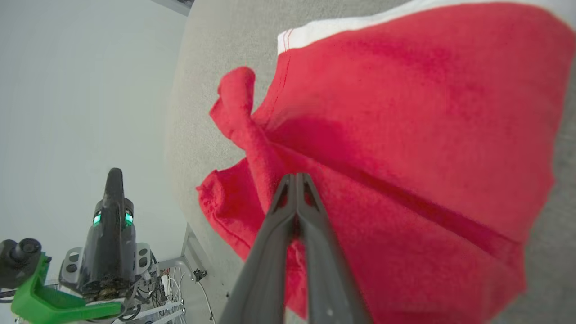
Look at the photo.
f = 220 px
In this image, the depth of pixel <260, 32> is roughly 10.6in.
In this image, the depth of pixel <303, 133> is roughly 6.7in.
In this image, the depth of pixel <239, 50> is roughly 11.8in.
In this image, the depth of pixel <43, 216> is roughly 28.5in.
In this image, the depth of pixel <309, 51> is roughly 7.2in.
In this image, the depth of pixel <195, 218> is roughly 13.0in.
